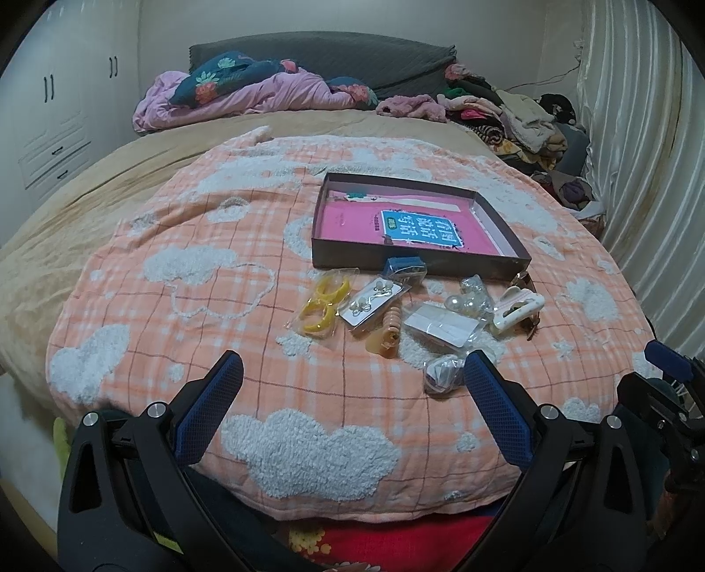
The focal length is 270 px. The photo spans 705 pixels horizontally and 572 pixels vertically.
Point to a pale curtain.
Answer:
[639,154]

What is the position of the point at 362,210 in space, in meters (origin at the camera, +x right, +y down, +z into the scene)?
(0.017, -0.115, 0.436)

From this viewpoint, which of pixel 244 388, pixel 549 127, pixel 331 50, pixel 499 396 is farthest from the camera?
pixel 331 50

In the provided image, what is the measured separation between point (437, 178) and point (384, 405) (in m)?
0.556

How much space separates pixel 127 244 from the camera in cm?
32.5

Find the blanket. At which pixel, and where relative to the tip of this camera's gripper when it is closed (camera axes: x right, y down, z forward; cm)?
[309, 440], offset (-3.5, 9.9, 6.5)

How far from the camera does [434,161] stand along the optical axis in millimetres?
720

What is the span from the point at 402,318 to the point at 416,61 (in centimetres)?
218.9

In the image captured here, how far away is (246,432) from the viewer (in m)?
0.192

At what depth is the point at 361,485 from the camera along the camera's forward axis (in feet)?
0.612

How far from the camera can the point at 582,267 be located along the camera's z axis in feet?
1.287

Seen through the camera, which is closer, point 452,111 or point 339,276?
point 339,276

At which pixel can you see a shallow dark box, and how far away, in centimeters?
[352,254], 31.3 centimeters

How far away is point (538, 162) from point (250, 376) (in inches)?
81.18

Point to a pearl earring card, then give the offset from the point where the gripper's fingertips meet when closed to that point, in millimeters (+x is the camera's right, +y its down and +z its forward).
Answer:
(375, 302), offset (23, -13, 141)

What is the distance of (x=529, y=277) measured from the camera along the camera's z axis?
32.4cm

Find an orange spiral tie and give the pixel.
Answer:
[390,328]

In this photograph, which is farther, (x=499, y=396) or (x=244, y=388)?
(x=244, y=388)

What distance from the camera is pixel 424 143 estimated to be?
2.627ft

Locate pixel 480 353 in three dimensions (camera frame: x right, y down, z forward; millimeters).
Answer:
(55, 31, 105)

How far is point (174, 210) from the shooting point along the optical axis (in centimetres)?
38.0

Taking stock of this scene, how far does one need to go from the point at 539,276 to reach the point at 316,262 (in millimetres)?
337
